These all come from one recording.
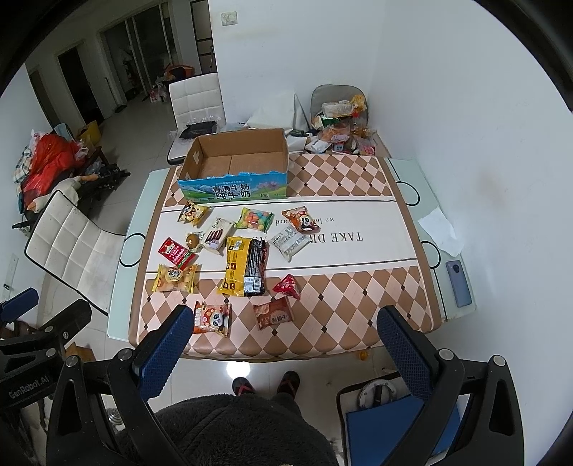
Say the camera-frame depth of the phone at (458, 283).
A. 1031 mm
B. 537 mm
B.
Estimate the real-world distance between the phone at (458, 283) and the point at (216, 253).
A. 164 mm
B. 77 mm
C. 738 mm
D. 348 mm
C.
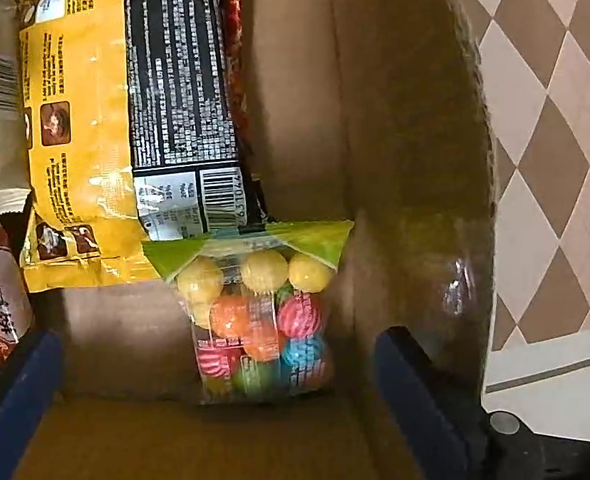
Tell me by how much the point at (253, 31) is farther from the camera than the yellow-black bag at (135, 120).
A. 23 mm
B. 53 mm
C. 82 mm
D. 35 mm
D.
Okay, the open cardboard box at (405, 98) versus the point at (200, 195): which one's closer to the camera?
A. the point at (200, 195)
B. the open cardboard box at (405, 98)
B.
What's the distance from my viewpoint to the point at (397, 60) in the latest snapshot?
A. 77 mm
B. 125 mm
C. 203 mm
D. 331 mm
B.
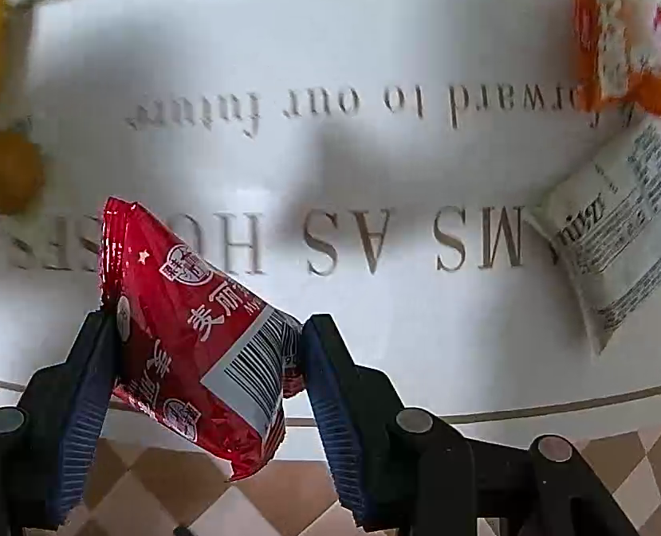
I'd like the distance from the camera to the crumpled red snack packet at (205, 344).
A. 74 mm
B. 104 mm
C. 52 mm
B.
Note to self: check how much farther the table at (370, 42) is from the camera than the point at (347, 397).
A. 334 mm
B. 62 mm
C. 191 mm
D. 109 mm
D.
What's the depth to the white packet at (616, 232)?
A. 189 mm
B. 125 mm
A.
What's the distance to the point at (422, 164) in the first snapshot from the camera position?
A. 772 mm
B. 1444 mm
A.
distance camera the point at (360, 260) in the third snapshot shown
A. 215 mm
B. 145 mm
A.
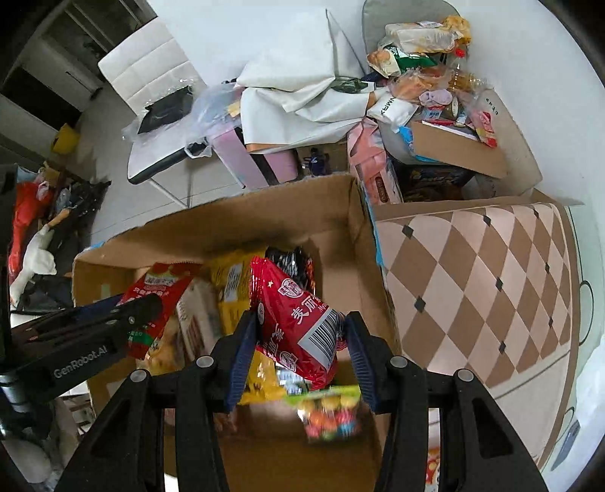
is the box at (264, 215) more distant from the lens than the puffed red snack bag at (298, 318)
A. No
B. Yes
B.
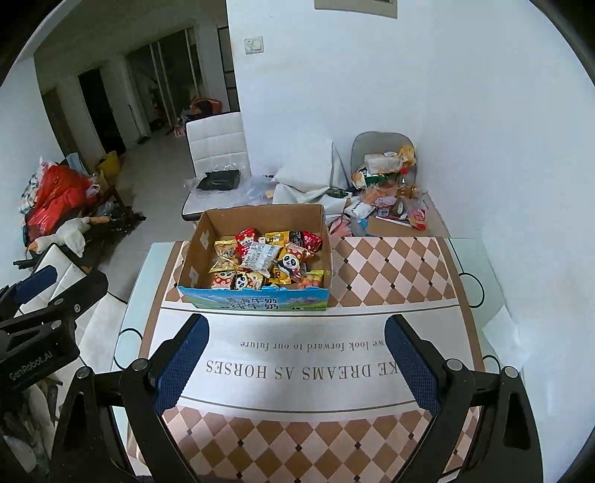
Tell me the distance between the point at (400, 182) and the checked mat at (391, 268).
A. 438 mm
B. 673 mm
B.
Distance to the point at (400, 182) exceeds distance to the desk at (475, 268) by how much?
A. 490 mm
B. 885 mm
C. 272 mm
A.
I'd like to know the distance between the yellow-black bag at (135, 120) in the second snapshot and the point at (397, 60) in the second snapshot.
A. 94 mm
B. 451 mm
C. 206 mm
A.
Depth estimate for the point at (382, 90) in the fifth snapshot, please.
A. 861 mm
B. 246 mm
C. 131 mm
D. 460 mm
A.
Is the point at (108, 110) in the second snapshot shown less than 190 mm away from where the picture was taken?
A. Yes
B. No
A.
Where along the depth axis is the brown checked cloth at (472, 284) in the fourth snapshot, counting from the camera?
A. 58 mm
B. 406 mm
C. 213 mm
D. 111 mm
C.
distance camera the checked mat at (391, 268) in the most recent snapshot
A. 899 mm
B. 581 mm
B.
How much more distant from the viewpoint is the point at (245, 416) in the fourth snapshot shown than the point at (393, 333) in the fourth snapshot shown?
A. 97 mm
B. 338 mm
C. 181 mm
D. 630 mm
A.
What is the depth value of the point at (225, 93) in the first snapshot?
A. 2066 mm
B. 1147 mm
B.
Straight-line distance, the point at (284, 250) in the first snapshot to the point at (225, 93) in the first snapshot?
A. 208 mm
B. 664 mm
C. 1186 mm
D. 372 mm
C.
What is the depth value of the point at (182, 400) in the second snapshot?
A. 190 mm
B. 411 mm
A.
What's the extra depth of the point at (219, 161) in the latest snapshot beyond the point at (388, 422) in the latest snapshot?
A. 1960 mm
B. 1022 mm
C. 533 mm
B.
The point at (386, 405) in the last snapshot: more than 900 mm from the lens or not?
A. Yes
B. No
B.
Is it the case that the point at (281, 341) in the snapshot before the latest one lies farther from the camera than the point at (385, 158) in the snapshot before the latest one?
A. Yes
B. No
B.
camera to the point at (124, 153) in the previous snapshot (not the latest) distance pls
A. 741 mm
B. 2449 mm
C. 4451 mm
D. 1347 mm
D.
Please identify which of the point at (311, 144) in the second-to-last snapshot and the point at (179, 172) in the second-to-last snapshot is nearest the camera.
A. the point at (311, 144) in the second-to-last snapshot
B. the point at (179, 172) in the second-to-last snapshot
A.
